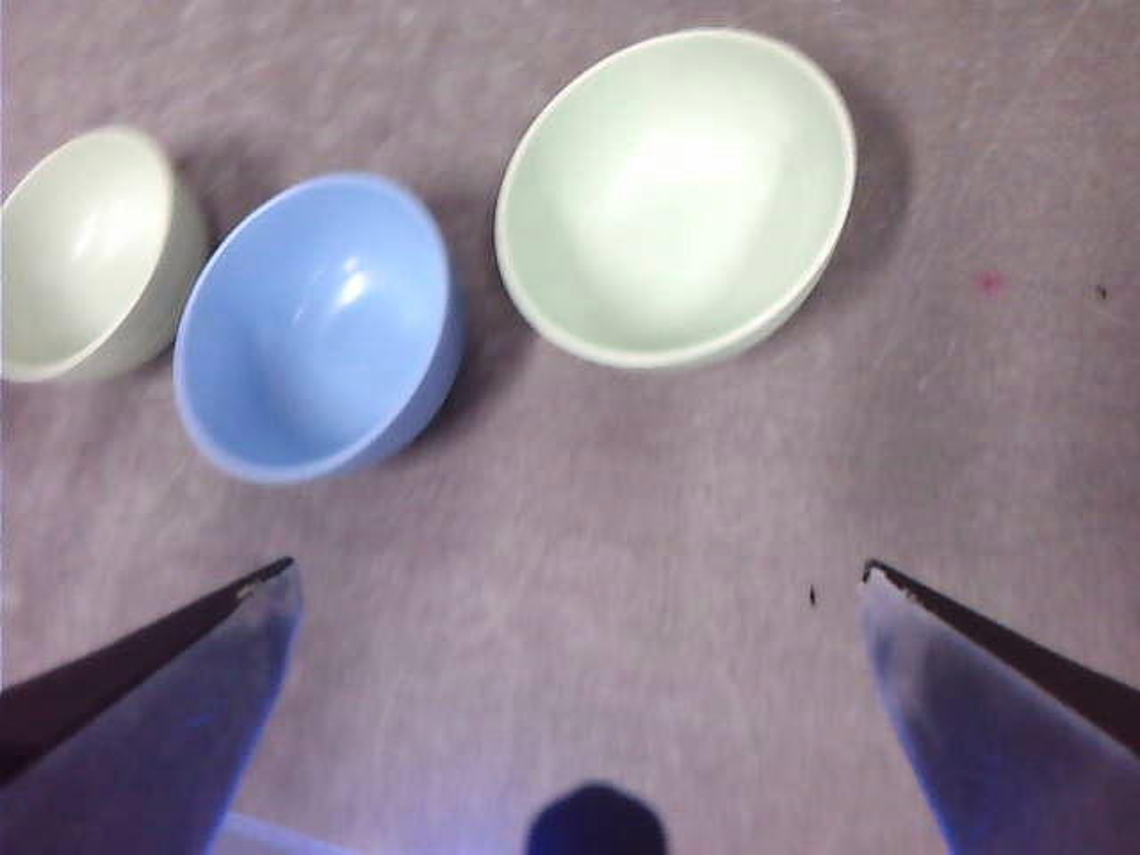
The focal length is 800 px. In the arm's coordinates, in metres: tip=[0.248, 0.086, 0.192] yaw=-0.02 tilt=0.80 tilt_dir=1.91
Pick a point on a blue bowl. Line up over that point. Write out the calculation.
Blue bowl: pixel (317, 348)
Where the gripper would land: (744, 666)
Gap right in the image ≈ -0.201 m
Gap up in the image ≈ 0.154 m
Image right, in the arm's axes = (cos(yaw), sin(yaw)) = (cos(-0.02), sin(-0.02)) = (1.000, -0.020)
Image up, in the arm's axes = (-sin(yaw), cos(yaw)) = (0.020, 1.000)
Move = gap right · image right + gap up · image up = -0.201 · (1.000, -0.020) + 0.154 · (0.020, 1.000) = (-0.198, 0.158) m
Goal = tip + move = (0.248, 0.086) + (-0.198, 0.158) = (0.050, 0.244) m
Length of the move = √((-0.198)² + 0.158²) = 0.253 m
Already lined up (within 0.02 m)? 0.253 ≥ 0.02, so no
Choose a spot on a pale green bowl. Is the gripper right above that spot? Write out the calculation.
Pale green bowl: pixel (674, 196)
Where the gripper would land: (744, 666)
Gap right in the image ≈ -0.017 m
Gap up in the image ≈ 0.201 m
Image right, in the arm's axes = (cos(yaw), sin(yaw)) = (cos(-0.02), sin(-0.02)) = (1.000, -0.020)
Image up, in the arm's axes = (-sin(yaw), cos(yaw)) = (0.020, 1.000)
Move = gap right · image right + gap up · image up = -0.017 · (1.000, -0.020) + 0.201 · (0.020, 1.000) = (-0.013, 0.201) m
Goal = tip + move = (0.248, 0.086) + (-0.013, 0.201) = (0.235, 0.287) m
Length of the move = √((-0.013)² + 0.201²) = 0.201 m
Lined up (within 0.02 m)? 0.201 ≥ 0.02, so no
